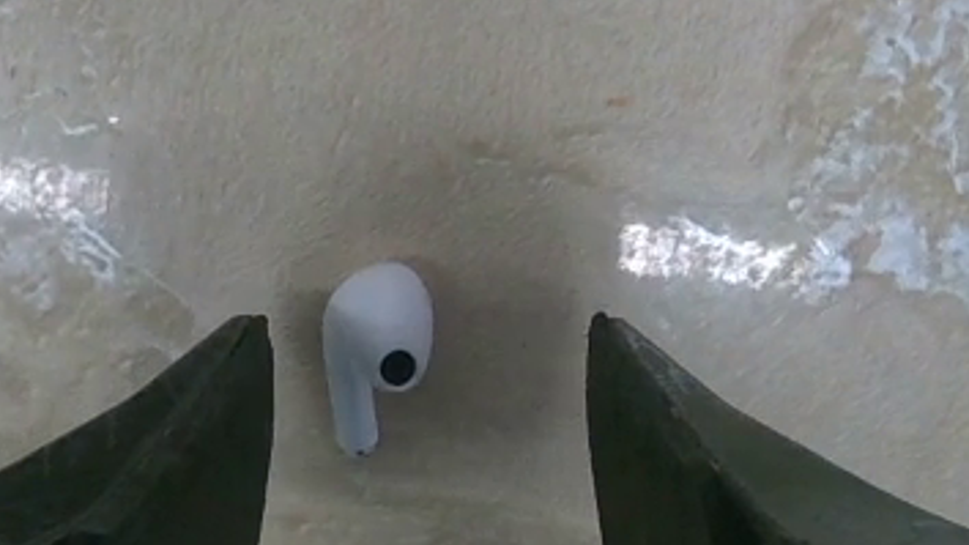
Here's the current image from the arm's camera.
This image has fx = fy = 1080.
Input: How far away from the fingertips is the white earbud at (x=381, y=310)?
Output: 8 millimeters
